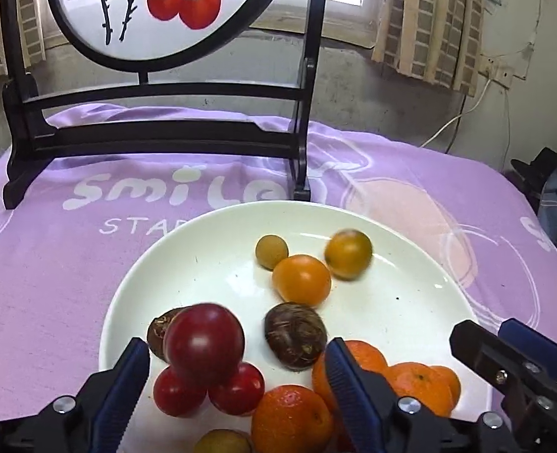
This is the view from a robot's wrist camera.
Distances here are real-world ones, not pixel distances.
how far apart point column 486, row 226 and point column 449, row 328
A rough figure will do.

8 inches.

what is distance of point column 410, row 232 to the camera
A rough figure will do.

12 inches.

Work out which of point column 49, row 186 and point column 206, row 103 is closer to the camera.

Point column 49, row 186.

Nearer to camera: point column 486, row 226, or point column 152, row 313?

Point column 152, row 313.

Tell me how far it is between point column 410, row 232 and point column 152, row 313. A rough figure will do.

10 inches.

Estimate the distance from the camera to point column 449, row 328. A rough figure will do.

8 inches.

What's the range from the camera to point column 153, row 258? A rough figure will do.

8 inches.

